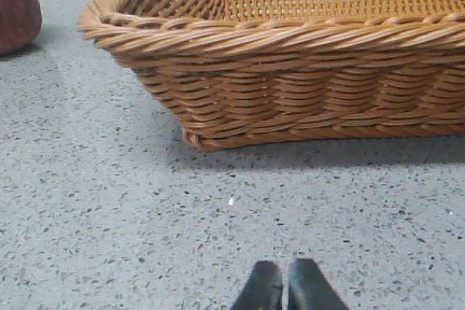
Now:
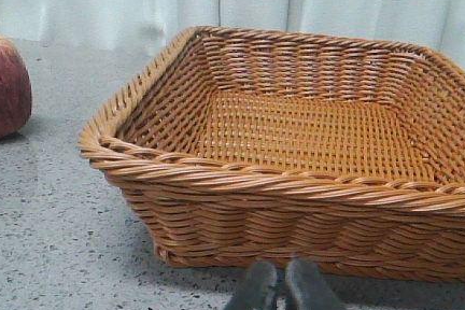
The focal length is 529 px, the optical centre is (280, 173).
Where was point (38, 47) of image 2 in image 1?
out of view
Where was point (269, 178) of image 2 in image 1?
[289, 31]
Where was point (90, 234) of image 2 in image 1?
[118, 129]
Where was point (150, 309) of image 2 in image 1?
[186, 192]
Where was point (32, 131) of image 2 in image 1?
[47, 41]
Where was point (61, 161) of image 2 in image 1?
[80, 65]
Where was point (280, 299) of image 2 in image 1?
[319, 167]
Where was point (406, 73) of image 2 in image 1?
out of view
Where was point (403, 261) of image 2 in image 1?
[449, 112]
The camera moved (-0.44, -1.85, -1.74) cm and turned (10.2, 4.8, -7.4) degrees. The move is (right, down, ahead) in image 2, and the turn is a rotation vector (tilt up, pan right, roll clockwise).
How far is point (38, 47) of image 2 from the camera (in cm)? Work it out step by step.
In image 1: out of view, so can't triangulate
Depth ≈ 62.6 cm
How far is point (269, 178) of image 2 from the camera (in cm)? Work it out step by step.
In image 1: (289, 31)
Lens distortion: small
Corrected for the turn = (289, 31) rotated by (-10.2, -4.8, 7.4) degrees = (257, 127)
Parallax in y = 127 − 178 = -51 px
Pixels from centre = 127 − 173 = -46 px
Depth = (focal length × move down − pixels from centre × move ahead) / parallax = (529 × (-1.85) − (-46) × (-1.74)) / (-51) = (-978.65 − 80.04) / (-51) = -1058.69 / (-51) = 20.8 cm
